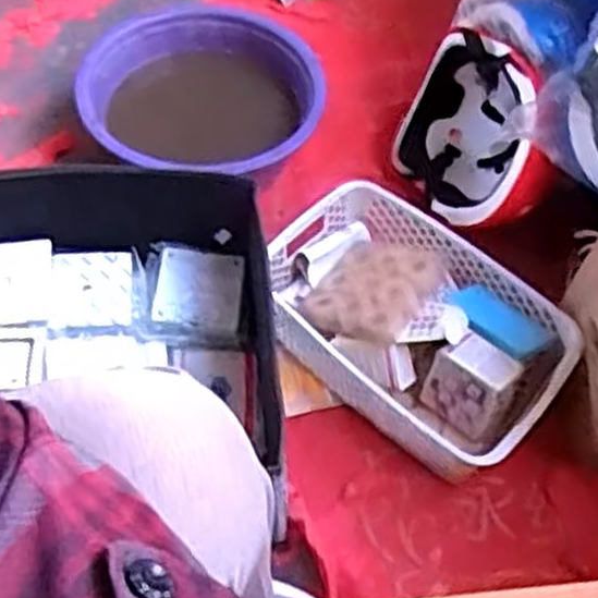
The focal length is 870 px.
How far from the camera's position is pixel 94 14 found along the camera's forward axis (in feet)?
4.084

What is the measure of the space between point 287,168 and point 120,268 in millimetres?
269

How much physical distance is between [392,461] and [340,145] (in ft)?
1.398

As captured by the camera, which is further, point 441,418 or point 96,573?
point 441,418

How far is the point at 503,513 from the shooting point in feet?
2.835

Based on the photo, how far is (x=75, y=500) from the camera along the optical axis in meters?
0.304

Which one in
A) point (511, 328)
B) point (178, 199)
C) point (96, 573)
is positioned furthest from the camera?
point (511, 328)

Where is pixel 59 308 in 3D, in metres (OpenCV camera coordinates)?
(-0.248, 0.010, 0.884)

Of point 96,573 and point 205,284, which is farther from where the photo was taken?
point 205,284

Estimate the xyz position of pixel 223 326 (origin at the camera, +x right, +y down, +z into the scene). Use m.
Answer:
(-0.078, 0.027, 0.894)

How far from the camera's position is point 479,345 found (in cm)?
84.8

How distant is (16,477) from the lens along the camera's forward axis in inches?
11.57

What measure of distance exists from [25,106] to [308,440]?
23.34 inches

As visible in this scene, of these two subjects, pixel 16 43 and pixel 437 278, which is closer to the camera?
pixel 437 278

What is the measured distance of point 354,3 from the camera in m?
1.267

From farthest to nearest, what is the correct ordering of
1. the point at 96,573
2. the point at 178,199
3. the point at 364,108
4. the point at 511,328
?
the point at 364,108 → the point at 511,328 → the point at 178,199 → the point at 96,573

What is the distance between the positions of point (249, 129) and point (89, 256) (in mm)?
333

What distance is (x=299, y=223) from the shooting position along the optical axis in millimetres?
916

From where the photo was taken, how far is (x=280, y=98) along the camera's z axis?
1099mm

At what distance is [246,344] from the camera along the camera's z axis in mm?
899

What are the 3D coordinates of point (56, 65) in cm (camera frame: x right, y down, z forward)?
(-34.6, -33.1, 118.3)

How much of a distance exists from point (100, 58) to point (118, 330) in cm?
37.0

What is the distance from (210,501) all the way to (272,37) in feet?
2.707
